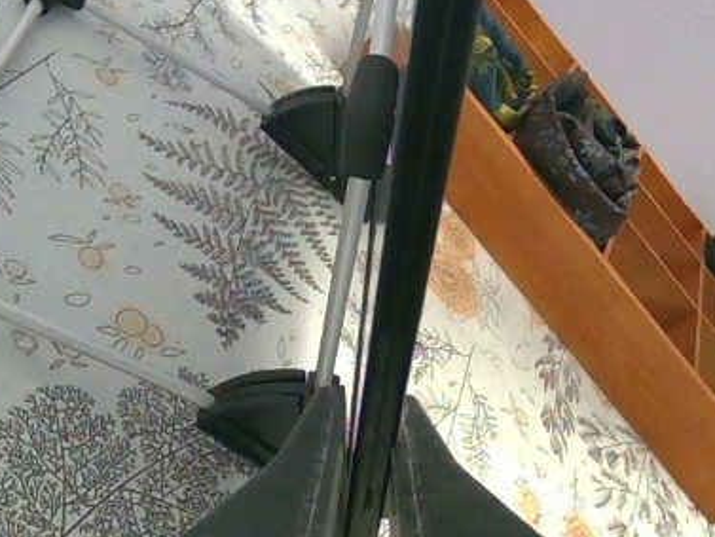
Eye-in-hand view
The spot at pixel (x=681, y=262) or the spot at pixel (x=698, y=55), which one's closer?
the spot at pixel (x=681, y=262)
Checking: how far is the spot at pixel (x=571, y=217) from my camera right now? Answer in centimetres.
45.4 centimetres
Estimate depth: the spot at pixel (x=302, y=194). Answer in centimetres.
37.2 centimetres
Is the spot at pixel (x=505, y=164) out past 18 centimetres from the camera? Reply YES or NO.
YES
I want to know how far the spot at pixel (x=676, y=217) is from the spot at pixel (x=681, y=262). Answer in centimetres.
7.3 centimetres
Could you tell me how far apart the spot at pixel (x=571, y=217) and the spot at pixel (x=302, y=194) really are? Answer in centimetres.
16.6 centimetres
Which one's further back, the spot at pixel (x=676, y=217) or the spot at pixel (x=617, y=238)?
the spot at pixel (x=676, y=217)
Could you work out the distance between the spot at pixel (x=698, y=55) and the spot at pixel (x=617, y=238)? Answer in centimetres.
30.5 centimetres
